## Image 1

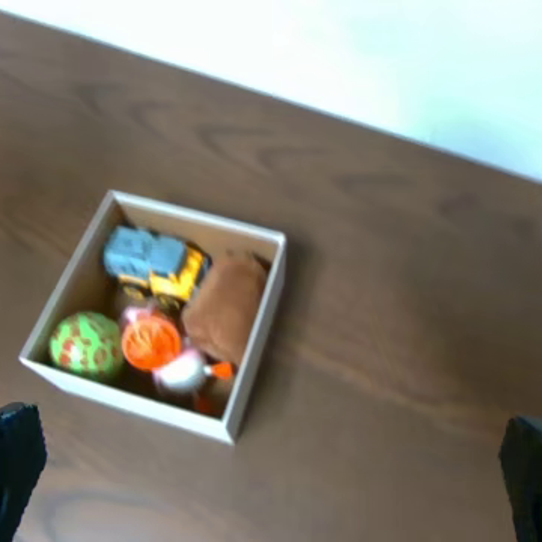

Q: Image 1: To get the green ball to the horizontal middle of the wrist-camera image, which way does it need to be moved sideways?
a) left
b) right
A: b
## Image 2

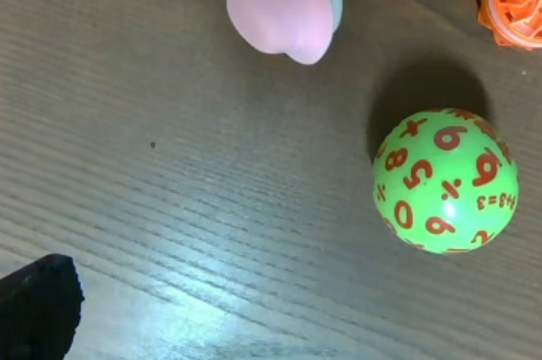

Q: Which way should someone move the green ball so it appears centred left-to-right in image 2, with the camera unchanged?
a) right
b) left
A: b
